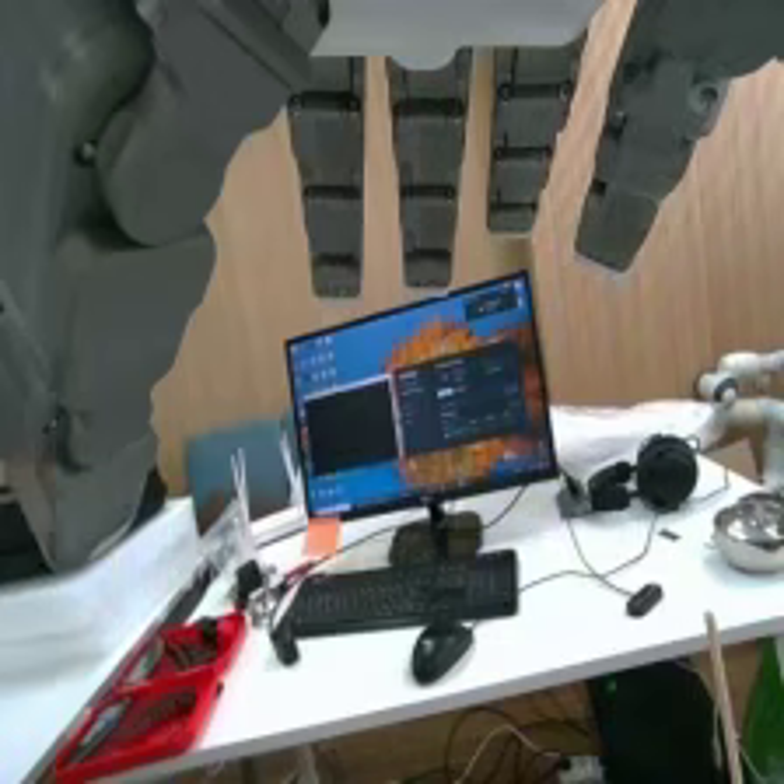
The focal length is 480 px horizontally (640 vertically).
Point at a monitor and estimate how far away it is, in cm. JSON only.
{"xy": [446, 397], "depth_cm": 101.9}
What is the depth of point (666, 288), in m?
2.44
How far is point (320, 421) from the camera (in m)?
1.08
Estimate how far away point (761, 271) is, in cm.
250.8
